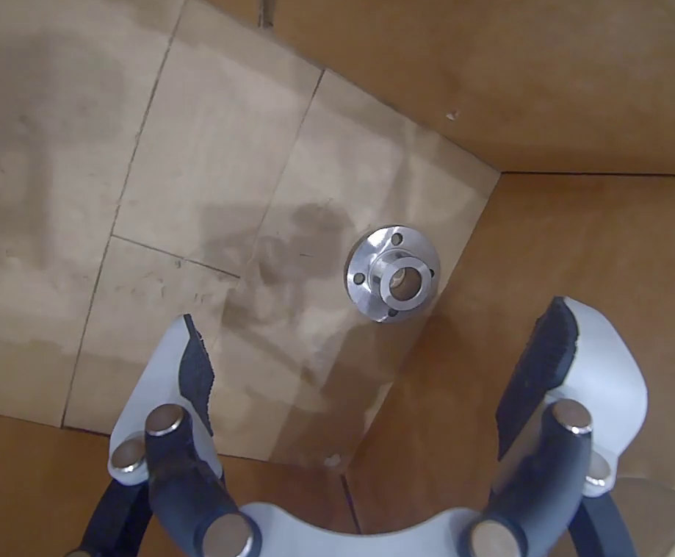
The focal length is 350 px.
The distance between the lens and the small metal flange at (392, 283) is 20.0 cm.
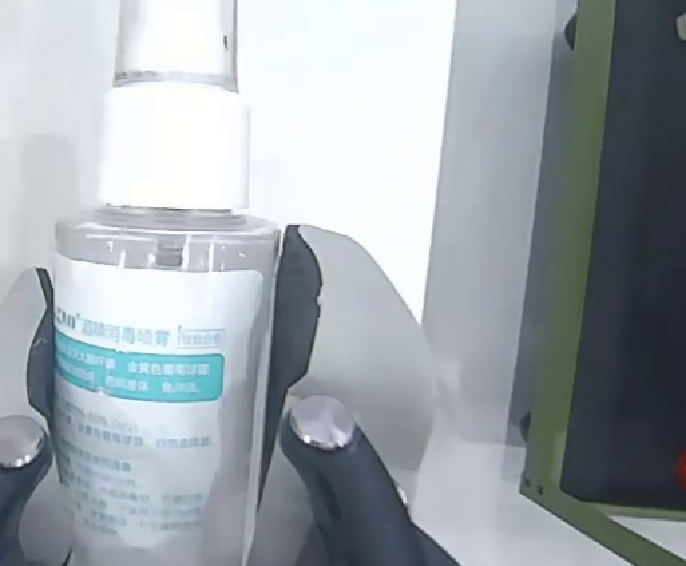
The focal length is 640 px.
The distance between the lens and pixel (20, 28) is 21.8 cm.
